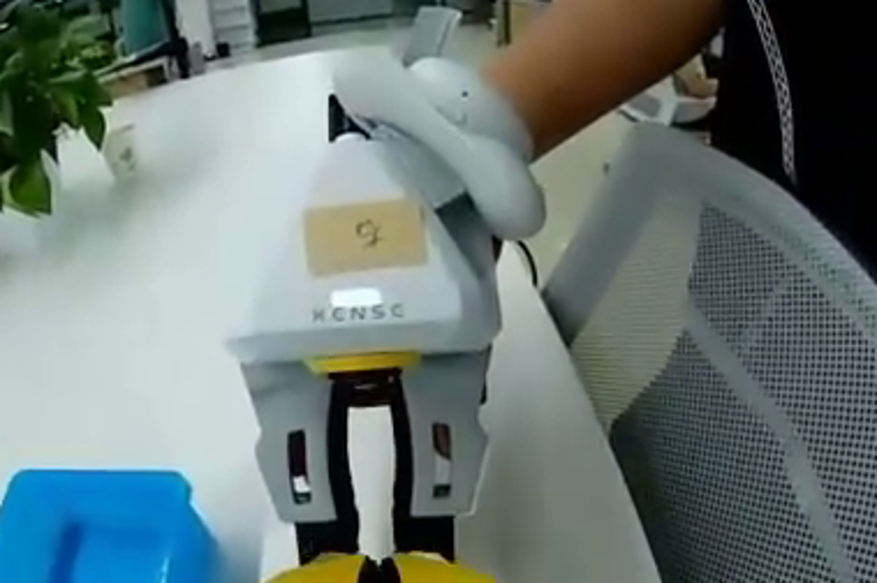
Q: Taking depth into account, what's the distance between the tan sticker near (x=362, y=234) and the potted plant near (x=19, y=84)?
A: 55.8 centimeters
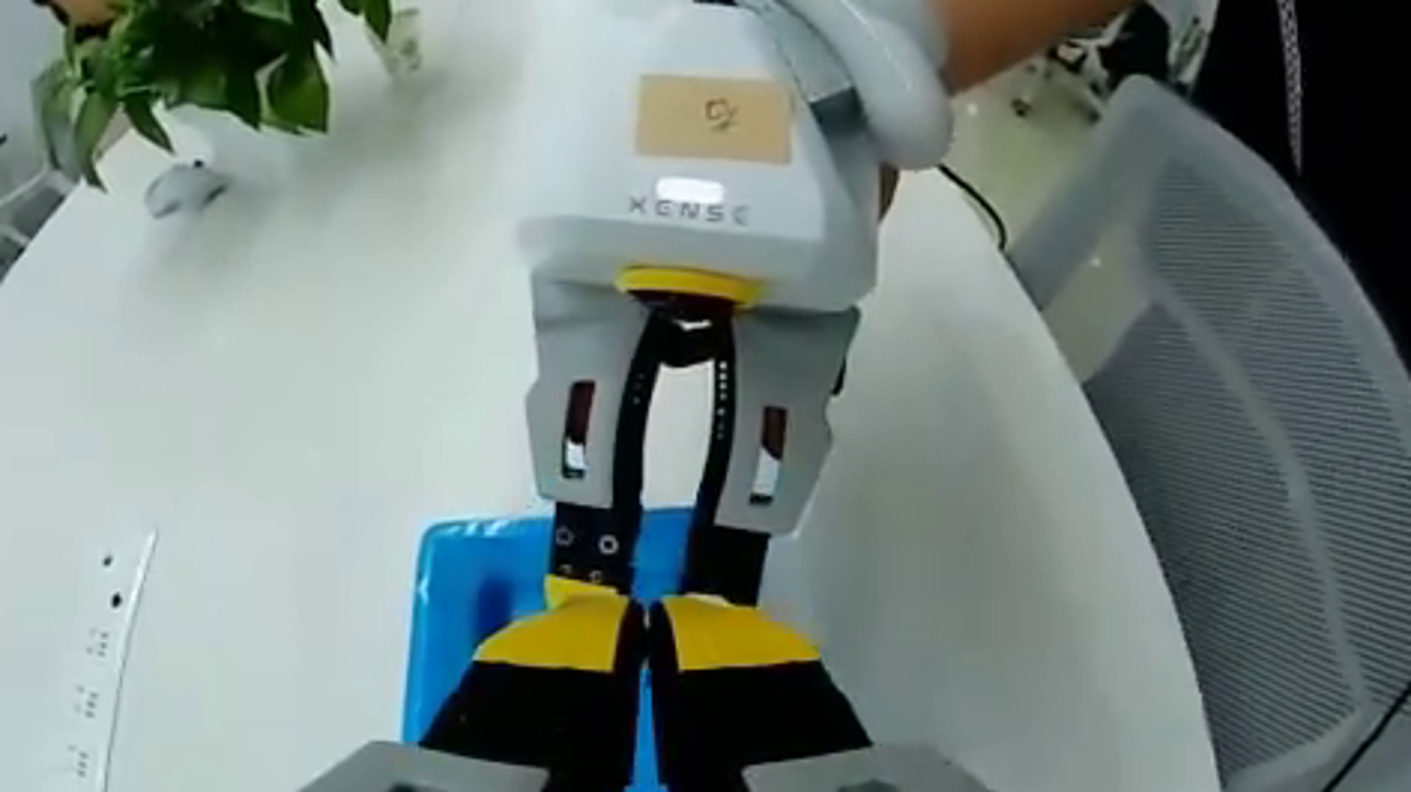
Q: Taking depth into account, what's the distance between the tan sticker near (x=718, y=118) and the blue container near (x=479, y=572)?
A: 23.5 centimeters
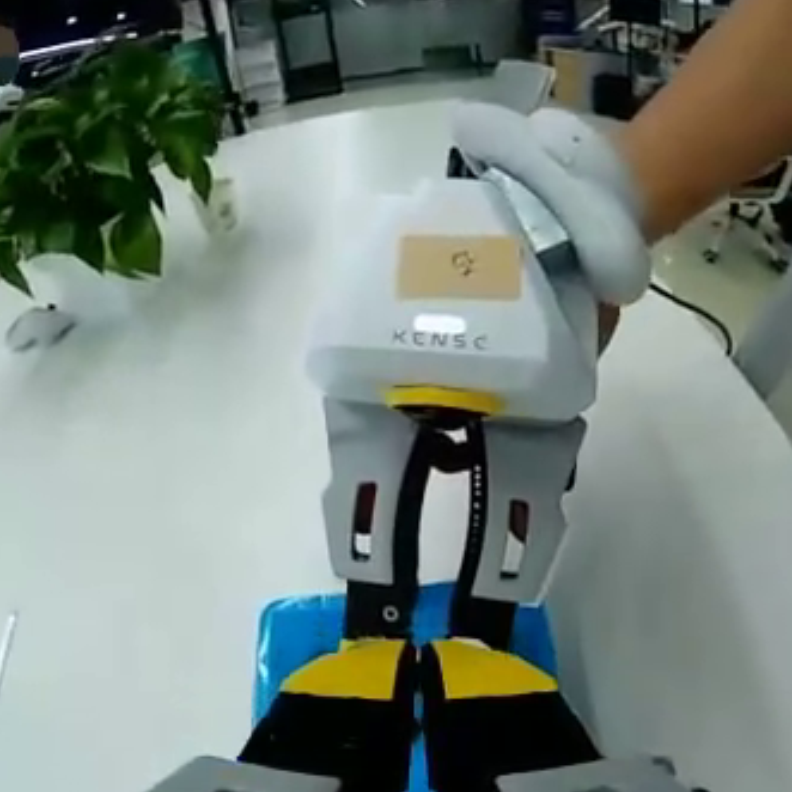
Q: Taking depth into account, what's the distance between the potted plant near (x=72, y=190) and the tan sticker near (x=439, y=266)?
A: 47.4 centimeters
